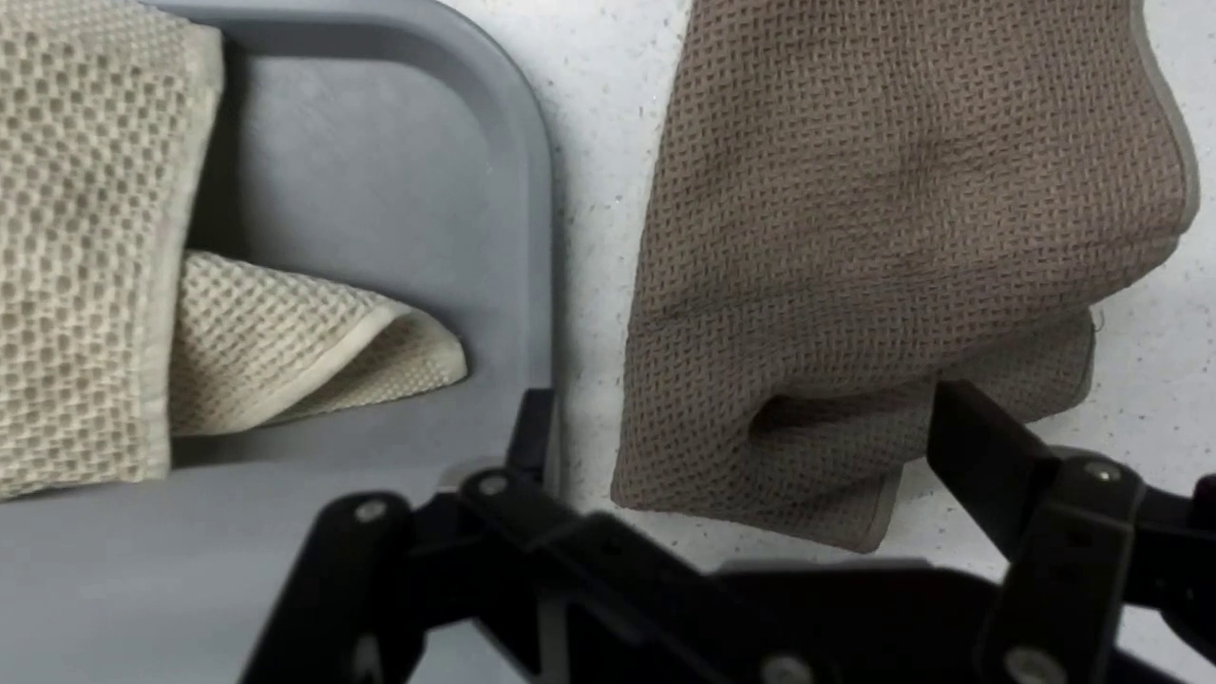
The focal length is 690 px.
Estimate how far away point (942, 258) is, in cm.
24.7
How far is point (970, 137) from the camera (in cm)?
24.1
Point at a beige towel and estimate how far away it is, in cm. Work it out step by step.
Pixel: (926, 169)
Edge pixels: (647, 221), (1112, 292)
Size in the image = √((1112 - 647)² + (292 - 221)²) = 470 px
True size ≈ 16.1 cm
Depth = focal length × true size / size in the image = 690 × 16.1 / 470 = 23.6 cm
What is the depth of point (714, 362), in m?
0.236
